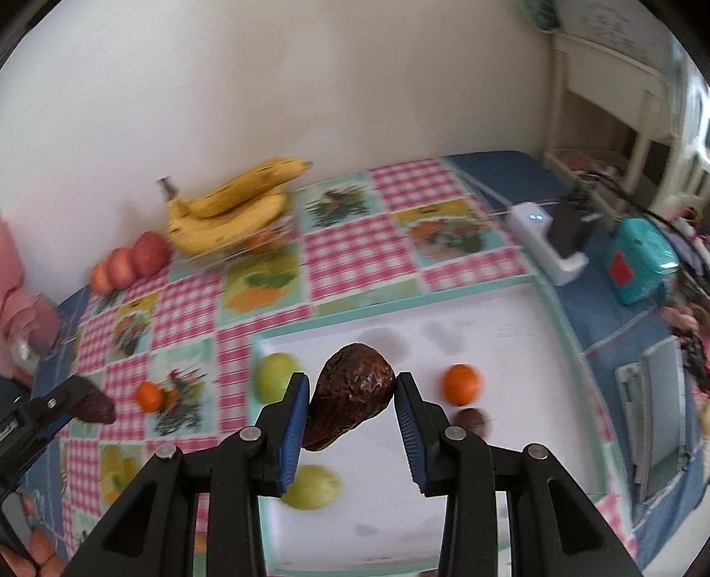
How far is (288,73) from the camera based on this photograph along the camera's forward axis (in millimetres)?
314

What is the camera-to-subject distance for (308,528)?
0.172 meters

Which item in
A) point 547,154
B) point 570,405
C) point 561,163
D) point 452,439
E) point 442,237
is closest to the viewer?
point 452,439

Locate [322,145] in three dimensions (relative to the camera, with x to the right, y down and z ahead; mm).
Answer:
(-51, -231, 414)

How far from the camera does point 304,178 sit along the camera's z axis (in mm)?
448

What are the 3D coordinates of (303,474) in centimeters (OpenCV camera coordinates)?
(-3.8, 13.7, 17.5)

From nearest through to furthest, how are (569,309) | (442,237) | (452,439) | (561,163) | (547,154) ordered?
(452,439), (569,309), (442,237), (561,163), (547,154)

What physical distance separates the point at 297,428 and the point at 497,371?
8.15 inches

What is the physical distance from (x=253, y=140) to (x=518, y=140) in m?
0.485

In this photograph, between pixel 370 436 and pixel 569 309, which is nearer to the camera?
pixel 370 436

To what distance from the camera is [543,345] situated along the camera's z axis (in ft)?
0.749

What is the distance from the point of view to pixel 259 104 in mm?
340

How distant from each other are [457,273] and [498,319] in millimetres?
68

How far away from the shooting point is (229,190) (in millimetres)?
330

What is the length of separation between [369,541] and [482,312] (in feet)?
0.773

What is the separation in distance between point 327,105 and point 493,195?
0.915 feet

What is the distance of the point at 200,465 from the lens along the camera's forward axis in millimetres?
59

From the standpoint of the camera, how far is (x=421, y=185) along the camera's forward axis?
1.333ft

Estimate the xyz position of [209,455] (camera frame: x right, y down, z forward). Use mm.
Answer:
(-42, 48, 63)

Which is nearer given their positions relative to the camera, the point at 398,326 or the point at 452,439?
the point at 452,439

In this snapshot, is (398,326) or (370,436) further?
(398,326)

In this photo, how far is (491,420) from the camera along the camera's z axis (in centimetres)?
20.2

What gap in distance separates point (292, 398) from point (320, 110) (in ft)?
1.370
